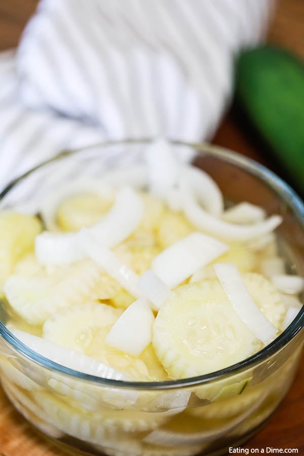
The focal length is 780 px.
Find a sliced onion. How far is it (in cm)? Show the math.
Position in the image: (68, 356)
Edges: (12, 332), (128, 380)
Size in pixels = √((128 − 12)² + (380 − 332)²) = 126 px
Actual size ≈ 5.8 cm
Distance = focal length × actual size ÷ size in pixels = 780 × 5.8 ÷ 126 = 35.9 cm
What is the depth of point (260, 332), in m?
0.37
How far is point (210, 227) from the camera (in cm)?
45.1
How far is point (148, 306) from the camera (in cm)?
38.4
